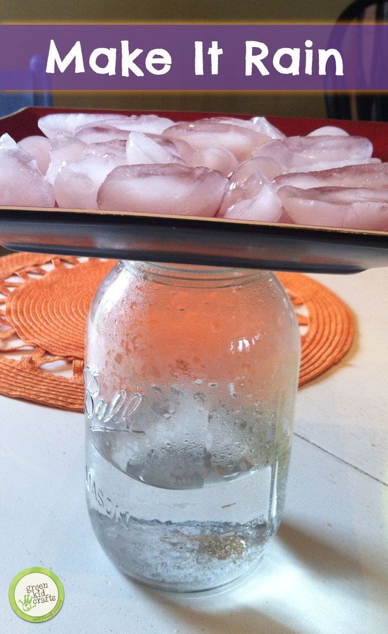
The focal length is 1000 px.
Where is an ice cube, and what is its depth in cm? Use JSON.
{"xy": [98, 120], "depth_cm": 49.2}
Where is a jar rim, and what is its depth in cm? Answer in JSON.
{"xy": [195, 271], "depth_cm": 44.0}
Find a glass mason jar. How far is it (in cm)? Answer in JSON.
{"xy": [188, 419], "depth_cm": 48.5}
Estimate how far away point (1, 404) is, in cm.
61.1
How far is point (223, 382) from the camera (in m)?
0.468
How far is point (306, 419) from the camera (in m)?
0.616
